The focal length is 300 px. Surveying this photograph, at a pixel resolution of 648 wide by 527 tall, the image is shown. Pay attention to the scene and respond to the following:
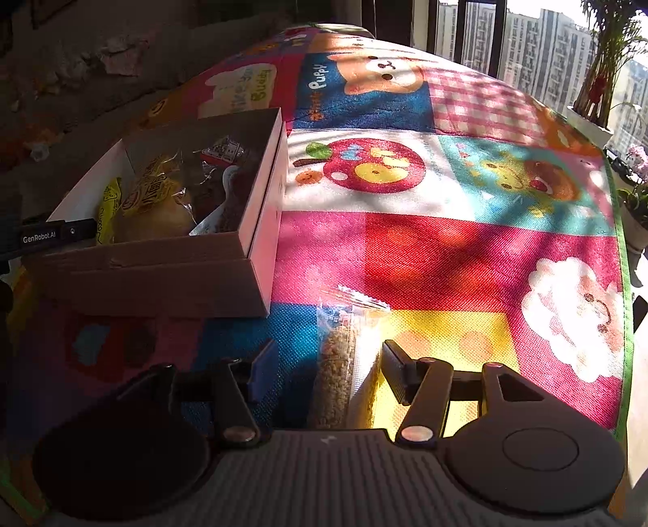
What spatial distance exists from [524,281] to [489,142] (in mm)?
257

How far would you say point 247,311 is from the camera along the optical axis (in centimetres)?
18.0

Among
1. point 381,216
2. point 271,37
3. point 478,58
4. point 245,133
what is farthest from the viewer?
point 478,58

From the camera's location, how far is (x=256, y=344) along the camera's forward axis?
17.4 centimetres

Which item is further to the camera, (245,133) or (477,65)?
(477,65)

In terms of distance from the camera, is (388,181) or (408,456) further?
(388,181)

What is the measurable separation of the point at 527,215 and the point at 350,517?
309 millimetres

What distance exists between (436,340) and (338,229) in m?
0.117

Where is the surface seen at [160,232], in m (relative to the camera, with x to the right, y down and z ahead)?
(-0.106, -0.026, 0.168)

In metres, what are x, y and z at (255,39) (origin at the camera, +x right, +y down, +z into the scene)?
(-0.328, -1.048, 1.024)

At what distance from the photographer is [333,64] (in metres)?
0.404

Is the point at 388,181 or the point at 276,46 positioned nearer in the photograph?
the point at 388,181

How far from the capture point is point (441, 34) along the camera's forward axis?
104.91 inches

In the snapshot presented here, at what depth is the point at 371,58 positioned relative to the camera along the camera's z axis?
16.10 inches

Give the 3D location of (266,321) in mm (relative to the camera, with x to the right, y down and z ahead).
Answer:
(-39, 29, 185)

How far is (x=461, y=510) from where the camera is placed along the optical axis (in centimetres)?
3.4

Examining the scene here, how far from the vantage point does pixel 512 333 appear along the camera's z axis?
0.171m

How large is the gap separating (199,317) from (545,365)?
0.758ft

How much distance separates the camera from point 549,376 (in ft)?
0.482

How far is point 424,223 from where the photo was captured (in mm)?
242

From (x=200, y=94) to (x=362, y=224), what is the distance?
0.394 metres

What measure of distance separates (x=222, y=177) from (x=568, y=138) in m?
0.532

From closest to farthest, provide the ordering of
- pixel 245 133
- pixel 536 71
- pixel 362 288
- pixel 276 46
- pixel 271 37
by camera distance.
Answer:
pixel 362 288
pixel 245 133
pixel 276 46
pixel 271 37
pixel 536 71
